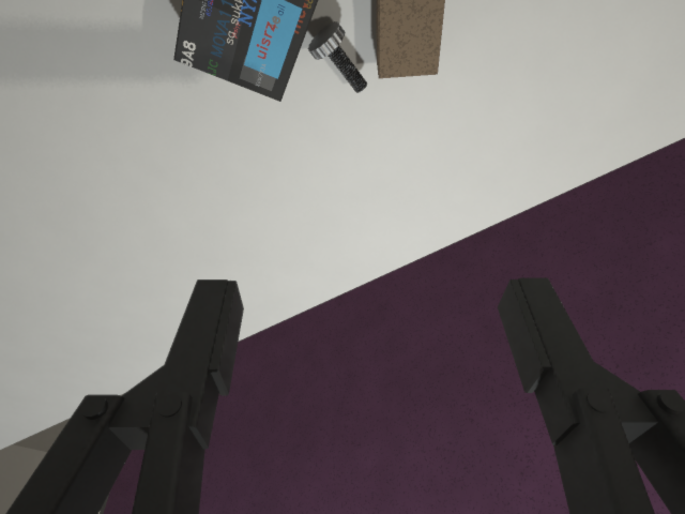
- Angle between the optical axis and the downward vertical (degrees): 50
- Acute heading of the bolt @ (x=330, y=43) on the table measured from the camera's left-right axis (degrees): 53
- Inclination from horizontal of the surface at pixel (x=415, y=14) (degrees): 0
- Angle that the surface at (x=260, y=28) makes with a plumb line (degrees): 90
